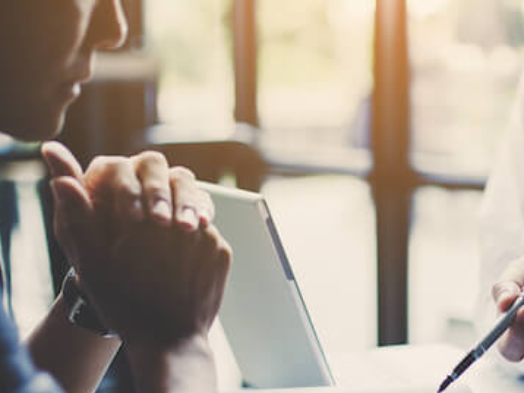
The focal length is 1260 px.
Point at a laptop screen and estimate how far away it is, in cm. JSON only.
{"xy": [264, 299], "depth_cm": 107.6}
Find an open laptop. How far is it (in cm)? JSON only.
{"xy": [300, 351], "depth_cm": 108.2}
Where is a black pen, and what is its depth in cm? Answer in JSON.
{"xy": [507, 317], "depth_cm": 104.7}
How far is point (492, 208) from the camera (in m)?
1.39
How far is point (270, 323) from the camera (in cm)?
108.6
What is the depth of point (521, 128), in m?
1.42
